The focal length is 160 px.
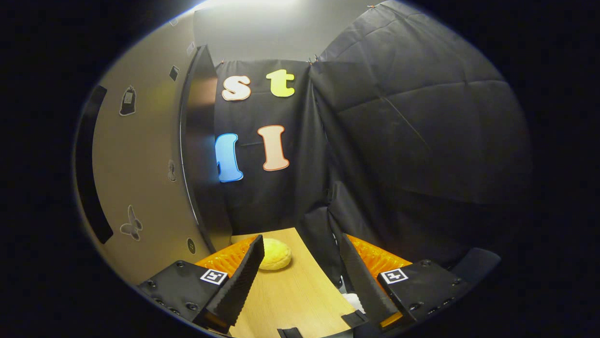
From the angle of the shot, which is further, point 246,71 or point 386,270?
point 246,71

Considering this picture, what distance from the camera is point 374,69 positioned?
1.358 ft

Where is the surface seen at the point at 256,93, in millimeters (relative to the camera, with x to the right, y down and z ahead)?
(-277, -552, 849)

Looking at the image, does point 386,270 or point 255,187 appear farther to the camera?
point 255,187

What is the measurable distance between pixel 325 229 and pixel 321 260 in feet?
0.870

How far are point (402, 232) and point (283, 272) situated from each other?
18.83 inches

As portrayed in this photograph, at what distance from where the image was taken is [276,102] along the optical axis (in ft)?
2.925

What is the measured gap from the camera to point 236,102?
0.807 meters

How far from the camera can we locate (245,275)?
0.077 metres

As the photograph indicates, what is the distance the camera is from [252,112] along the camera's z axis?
845mm

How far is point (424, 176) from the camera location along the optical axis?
1.148ft

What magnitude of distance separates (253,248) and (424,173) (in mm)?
480

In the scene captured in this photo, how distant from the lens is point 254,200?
862 mm

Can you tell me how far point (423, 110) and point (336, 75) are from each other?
53.5 cm

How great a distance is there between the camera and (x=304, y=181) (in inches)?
37.86

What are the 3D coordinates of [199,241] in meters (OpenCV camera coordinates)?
(-0.243, 0.194, 0.271)

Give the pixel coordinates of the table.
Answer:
(291, 295)

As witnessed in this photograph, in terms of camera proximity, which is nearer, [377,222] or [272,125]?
[377,222]
